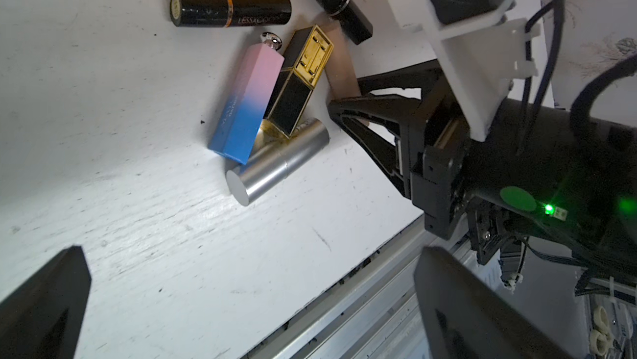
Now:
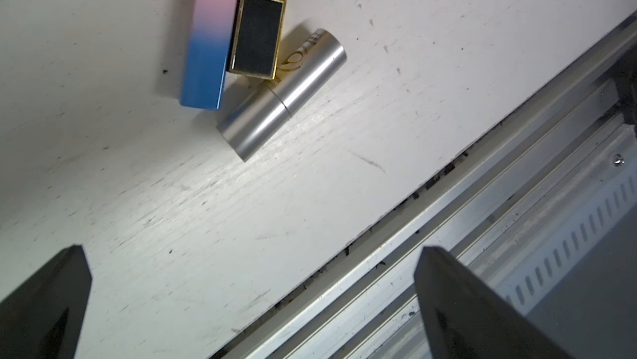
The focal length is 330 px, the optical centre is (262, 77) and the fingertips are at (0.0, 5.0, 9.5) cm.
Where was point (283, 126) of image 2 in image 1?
[272, 190]
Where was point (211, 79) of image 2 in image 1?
[247, 135]
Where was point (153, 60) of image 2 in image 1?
[197, 110]
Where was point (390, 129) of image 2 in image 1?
[338, 216]
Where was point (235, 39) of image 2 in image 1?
[273, 106]
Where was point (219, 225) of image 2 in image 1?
[206, 271]
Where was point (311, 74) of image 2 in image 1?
[302, 151]
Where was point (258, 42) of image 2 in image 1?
[289, 110]
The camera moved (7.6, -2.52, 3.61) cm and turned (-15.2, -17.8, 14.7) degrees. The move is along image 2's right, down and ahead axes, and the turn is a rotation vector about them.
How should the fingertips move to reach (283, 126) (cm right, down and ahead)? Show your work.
Match in image 1: (272, 190)
Lens distortion: small
Without the rotation = (272, 190) rotated by (15.2, 17.8, -14.7) degrees = (394, 83)
Shift in x = 394 - 283 = 111 px
Pixels from centre = 394 - 262 = 132 px
Depth = (focal length * move right - pixels from centre * move ahead) / shift = (330 * 7.6 - 132 * 3.61) / 111 = (2508 - 476.52) / 111 = 2031.48 / 111 = 18.3 cm
Right of the camera ≈ 1.2 cm
Down from the camera ≈ 2.5 cm
Offset = (right, down, depth) - fingertips = (1.2, 2.5, 18.3) - (0.0, 5.0, 9.5) = (1.2, -2.5, 8.8) cm
Between the fingers? no
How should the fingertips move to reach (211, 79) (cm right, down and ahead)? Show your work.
Match in image 1: (247, 135)
Lens distortion: small
Without the rotation = (247, 135) rotated by (15.2, 17.8, -14.7) degrees = (355, 36)
Shift in x = 355 - 211 = 144 px
Pixels from centre = 355 - 262 = 93 px
Depth = (focal length * move right - pixels from centre * move ahead) / shift = (330 * 7.6 - 93 * 3.61) / 144 = (2508 - 335.73) / 144 = 2172.27 / 144 = 15.1 cm
Right of the camera = (x - centre x) * depth / focal length = (211 - 262) * 15.1 / 330 = -2.3 cm
Down from the camera = (y - centre y) * depth / focal length = (79 - 77) * 15.1 / 330 = 0.1 cm
Offset = (right, down, depth) - fingertips = (-2.3, 0.1, 15.1) - (0.0, 5.0, 9.5) = (-2.3, -4.9, 5.6) cm
Between the fingers? no
